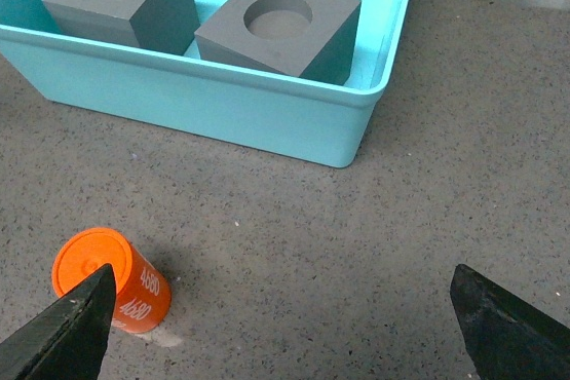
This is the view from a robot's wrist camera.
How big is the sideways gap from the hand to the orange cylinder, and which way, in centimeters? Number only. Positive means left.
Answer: 6.5
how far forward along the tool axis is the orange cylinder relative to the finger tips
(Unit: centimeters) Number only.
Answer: 9.5
